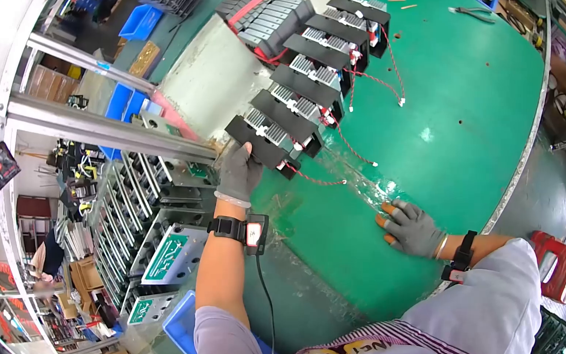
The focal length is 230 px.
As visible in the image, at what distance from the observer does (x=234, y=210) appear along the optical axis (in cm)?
38.2

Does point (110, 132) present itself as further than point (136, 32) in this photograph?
No

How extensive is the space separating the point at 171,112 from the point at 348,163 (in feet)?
1.928

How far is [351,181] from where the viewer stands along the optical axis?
0.458 m

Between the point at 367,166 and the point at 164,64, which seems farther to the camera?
the point at 164,64

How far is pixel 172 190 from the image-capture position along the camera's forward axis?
0.505 m

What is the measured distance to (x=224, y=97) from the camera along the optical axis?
1.977ft

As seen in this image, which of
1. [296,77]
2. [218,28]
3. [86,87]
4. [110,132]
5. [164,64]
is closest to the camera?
[110,132]

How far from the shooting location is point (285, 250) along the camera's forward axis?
504mm

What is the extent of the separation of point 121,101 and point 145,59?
209 mm

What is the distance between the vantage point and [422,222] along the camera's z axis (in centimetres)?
37.1

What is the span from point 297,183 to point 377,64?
34.0 cm

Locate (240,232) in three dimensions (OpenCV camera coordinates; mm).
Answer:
(-72, 94, 365)

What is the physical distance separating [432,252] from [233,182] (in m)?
0.397

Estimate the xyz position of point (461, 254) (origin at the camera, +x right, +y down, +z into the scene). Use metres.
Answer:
(0.320, 0.149, 0.295)

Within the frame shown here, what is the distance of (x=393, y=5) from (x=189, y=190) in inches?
30.18

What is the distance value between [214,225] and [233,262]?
0.073 metres

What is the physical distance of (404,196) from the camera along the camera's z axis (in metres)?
0.420

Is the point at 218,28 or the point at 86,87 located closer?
the point at 218,28

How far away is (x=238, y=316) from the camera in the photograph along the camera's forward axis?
0.293m

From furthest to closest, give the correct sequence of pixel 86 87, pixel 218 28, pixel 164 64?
1. pixel 86 87
2. pixel 164 64
3. pixel 218 28

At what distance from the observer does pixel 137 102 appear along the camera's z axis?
2.307ft

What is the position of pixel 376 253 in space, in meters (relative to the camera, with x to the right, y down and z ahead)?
(0.194, 0.163, 0.426)
